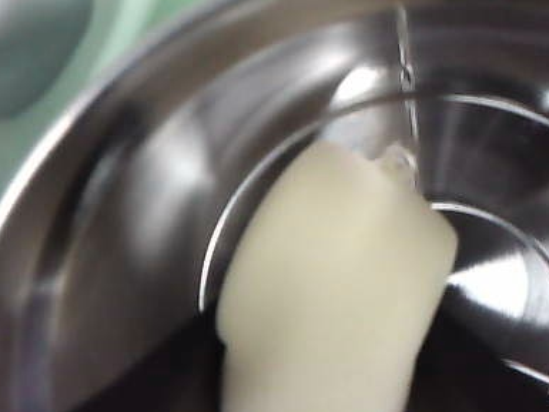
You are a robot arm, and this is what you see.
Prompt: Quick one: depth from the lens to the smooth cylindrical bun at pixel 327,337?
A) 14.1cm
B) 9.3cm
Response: B

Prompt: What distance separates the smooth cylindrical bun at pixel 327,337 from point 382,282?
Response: 1.1cm

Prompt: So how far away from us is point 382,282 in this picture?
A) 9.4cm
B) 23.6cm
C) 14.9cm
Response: A

